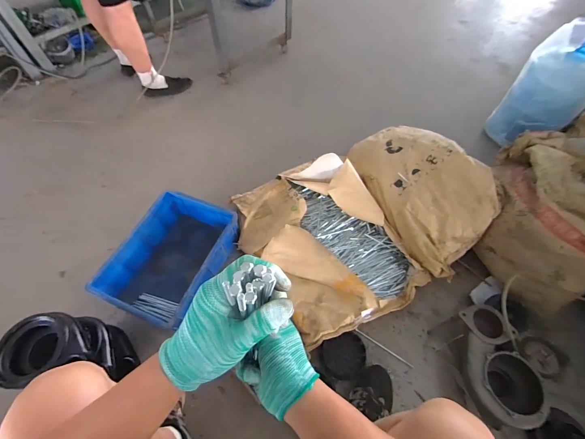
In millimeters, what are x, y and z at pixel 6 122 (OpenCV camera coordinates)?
(-1397, -472, 1314)

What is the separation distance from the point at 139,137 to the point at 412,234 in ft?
4.25

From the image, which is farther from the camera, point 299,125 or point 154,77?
point 299,125

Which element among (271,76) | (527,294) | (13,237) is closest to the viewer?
(527,294)

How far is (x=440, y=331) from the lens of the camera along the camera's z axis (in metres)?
0.81

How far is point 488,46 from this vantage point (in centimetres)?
177.4

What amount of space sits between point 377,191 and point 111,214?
1.06m

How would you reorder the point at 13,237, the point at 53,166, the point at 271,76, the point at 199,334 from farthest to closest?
1. the point at 271,76
2. the point at 53,166
3. the point at 13,237
4. the point at 199,334

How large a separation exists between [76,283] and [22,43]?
1367 millimetres

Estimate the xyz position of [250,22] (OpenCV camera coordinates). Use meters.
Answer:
(-0.309, -1.472, 2.004)

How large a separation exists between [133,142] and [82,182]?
284 mm

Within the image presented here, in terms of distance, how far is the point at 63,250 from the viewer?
3.362 ft

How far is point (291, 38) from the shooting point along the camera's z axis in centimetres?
162.9

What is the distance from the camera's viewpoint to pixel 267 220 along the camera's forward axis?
3.251 ft

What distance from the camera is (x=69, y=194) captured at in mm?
1136

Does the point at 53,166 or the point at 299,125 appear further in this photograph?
the point at 299,125

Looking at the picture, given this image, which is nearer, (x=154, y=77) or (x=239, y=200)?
(x=239, y=200)

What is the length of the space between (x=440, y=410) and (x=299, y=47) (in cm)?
185.1

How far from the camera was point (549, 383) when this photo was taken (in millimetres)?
786

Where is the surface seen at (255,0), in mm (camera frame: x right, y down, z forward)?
(-280, -1657, 2031)

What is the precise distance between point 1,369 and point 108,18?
128.8 cm

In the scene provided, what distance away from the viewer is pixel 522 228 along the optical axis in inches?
30.86

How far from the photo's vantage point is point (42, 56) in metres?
1.47
